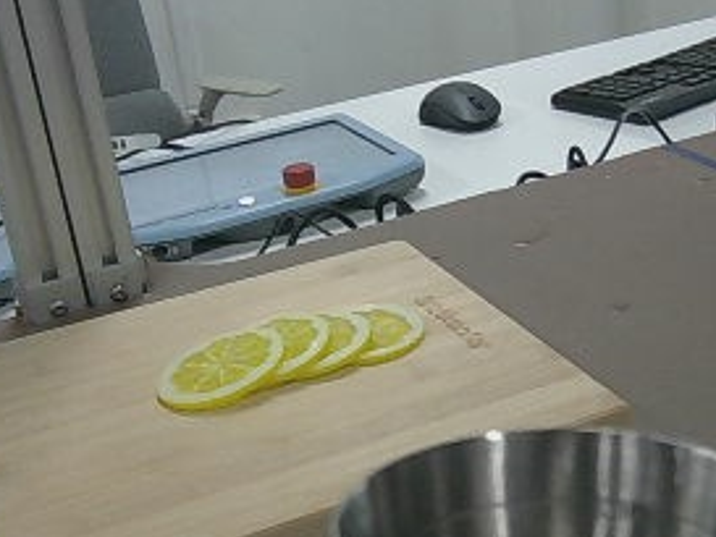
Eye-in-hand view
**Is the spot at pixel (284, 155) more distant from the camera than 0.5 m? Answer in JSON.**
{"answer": true}

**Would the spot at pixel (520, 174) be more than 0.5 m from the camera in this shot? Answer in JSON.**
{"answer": true}

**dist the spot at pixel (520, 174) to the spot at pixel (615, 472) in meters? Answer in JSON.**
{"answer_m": 1.011}

